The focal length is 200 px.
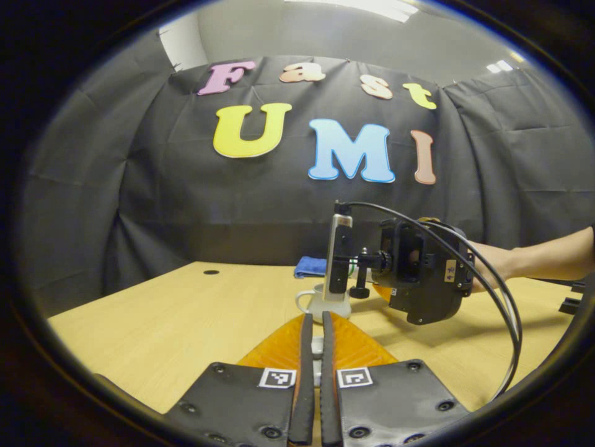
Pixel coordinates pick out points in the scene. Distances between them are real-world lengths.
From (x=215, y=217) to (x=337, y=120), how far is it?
0.714 m

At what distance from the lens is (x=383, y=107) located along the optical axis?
777mm

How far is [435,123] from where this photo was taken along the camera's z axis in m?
0.776

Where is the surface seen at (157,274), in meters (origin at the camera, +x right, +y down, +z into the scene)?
(-0.666, 0.263, 0.737)

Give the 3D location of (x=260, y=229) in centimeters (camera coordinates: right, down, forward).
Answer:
(-14.6, 2.6, 76.9)

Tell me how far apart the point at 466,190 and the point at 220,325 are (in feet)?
3.979

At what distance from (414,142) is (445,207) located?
15.60 inches

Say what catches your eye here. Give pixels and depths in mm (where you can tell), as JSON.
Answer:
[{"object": "table", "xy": [163, 329], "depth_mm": 244}, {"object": "folded blue cloth", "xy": [309, 267], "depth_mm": 670}, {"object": "teapot lid", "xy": [318, 345]}]

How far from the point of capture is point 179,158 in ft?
2.418

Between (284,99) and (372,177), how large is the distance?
0.597m

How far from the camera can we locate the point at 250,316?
0.348m

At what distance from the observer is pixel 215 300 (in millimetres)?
410

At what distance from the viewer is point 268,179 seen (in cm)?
76.2

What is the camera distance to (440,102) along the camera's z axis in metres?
0.774

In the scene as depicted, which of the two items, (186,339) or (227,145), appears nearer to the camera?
(186,339)

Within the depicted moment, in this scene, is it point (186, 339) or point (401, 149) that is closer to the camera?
point (186, 339)

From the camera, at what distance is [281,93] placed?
0.774 meters

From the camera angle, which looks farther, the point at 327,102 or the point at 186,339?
the point at 327,102
